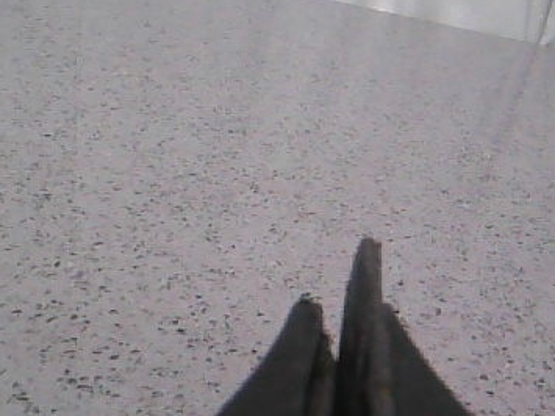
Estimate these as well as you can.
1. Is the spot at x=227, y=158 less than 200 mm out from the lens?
no
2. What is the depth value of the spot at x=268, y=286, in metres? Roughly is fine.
0.28 m
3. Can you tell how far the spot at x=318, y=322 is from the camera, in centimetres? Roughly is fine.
12 cm
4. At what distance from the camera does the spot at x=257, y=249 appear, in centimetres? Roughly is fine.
30 cm
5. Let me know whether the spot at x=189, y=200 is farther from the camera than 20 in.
no
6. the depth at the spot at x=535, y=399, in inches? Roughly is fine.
10 in
